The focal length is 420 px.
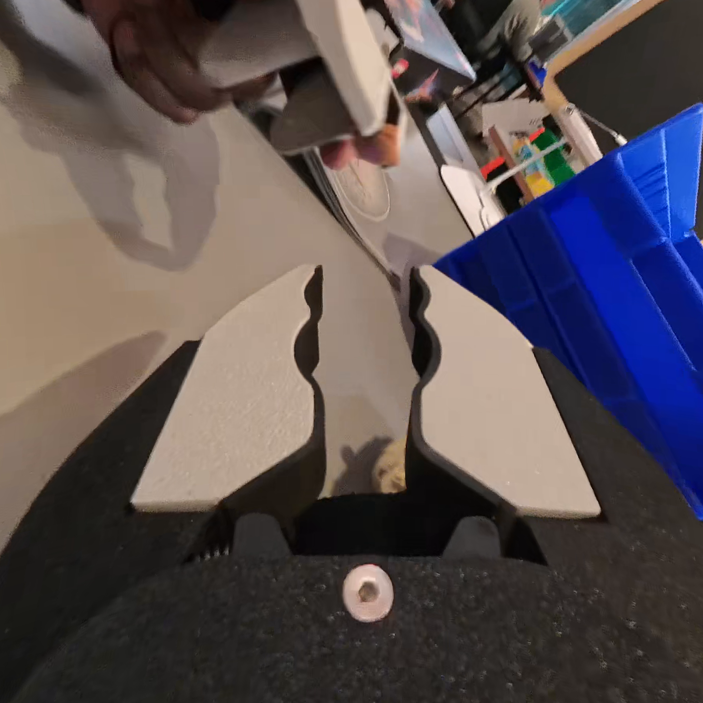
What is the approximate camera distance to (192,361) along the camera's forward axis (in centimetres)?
9.0

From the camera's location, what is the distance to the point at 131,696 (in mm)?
47

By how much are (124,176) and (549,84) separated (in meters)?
0.577

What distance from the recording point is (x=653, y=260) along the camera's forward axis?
230mm

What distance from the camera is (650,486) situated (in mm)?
68

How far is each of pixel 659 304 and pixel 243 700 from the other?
0.878 ft

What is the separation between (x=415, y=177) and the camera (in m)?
0.474

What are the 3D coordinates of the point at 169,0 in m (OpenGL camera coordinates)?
(-0.075, 0.145, -0.159)

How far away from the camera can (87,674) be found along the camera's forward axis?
4.9 centimetres

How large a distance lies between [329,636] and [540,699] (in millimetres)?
22

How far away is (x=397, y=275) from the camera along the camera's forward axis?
13.65 inches

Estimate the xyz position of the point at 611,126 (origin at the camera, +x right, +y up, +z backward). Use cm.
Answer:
(34.1, 29.9, -50.7)

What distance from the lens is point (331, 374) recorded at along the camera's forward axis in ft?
0.854

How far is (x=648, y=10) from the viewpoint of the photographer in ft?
1.535

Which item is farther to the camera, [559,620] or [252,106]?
[252,106]

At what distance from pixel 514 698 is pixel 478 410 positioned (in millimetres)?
42

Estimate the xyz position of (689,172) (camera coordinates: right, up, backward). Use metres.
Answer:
(0.260, 0.139, -0.299)

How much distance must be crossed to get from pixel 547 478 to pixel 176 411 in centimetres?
6.5

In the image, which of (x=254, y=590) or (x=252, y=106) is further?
(x=252, y=106)
